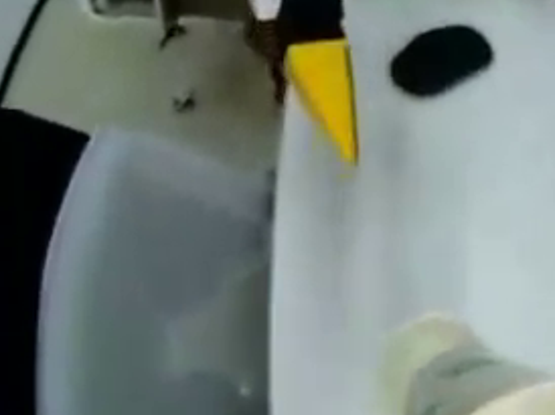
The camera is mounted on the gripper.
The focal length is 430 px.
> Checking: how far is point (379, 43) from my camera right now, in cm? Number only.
40.2
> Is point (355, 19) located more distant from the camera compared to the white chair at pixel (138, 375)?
yep
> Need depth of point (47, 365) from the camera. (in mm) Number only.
247
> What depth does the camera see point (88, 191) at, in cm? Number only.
26.9
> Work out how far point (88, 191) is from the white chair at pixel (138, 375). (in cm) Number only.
14.2
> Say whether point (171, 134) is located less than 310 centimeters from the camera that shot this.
yep
